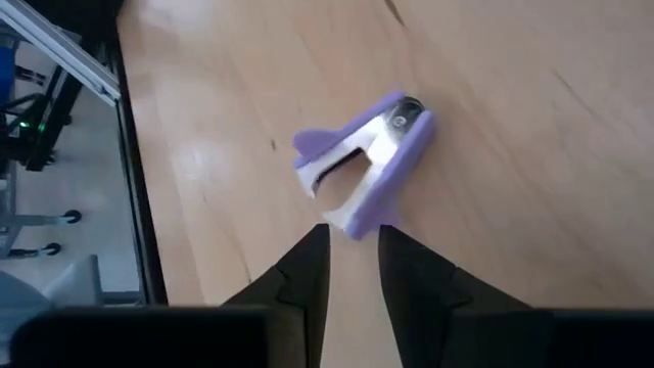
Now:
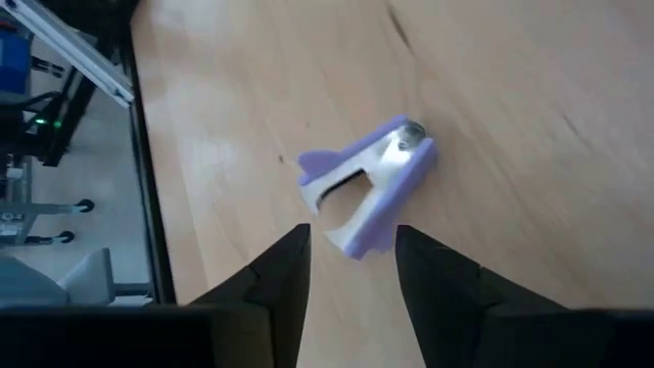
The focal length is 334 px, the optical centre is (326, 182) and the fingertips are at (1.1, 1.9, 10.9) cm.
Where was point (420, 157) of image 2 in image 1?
[419, 132]
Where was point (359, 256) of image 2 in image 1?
[359, 236]
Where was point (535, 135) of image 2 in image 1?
[536, 106]
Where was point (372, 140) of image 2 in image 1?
[369, 117]
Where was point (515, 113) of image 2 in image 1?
[514, 84]
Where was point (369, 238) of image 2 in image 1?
[369, 218]
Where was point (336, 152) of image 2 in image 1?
[332, 131]
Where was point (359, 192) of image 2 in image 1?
[356, 172]
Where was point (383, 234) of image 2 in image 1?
[384, 213]
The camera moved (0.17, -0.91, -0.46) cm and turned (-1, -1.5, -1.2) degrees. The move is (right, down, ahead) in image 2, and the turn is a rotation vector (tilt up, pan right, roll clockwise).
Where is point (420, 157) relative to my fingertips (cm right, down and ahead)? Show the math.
Match in image 1: (419, 132)
Lens distortion: small
With the camera's turn undone = (419, 132) rotated by (1, 1.5, 1.2) degrees = (430, 128)
Parallax in y = 128 - 157 = -29 px
Pixels from centre = 128 - 182 = -54 px
Depth = (focal length × move down - pixels from centre × move ahead) / parallax = (334 × (-0.91) - (-54) × (-0.46)) / (-29) = (-303.94 - 24.84) / (-29) = -328.78 / (-29) = 11.3 cm
Right of the camera = (x - centre x) × depth / focal length = (420 - 326) × 11.3 / 334 = 3.2 cm
Down from the camera = (y - centre y) × depth / focal length = (157 - 182) × 11.3 / 334 = -0.8 cm
From the fingertips = (right, down, depth) - fingertips = (3.2, -0.8, 11.3) - (1.1, 1.9, 10.9) = (2.1, -2.7, 0.4) cm
Would closing now pinch that exact spot? no
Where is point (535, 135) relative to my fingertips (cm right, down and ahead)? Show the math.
Match in image 1: (536, 106)
Lens distortion: small
With the camera's turn undone = (536, 106) rotated by (1, 1.5, 1.2) degrees = (551, 103)
Parallax in y = 103 - 135 = -32 px
Pixels from centre = 103 - 182 = -79 px
Depth = (focal length × move down - pixels from centre × move ahead) / parallax = (334 × (-0.91) - (-79) × (-0.46)) / (-32) = (-303.94 - 36.34) / (-32) = -340.28 / (-32) = 10.6 cm
Right of the camera = (x - centre x) × depth / focal length = (535 - 326) × 10.6 / 334 = 6.6 cm
Down from the camera = (y - centre y) × depth / focal length = (135 - 182) × 10.6 / 334 = -1.5 cm
From the fingertips = (right, down, depth) - fingertips = (6.6, -1.5, 10.6) - (1.1, 1.9, 10.9) = (5.5, -3.4, -0.3) cm
Would closing now pinch that exact spot? no
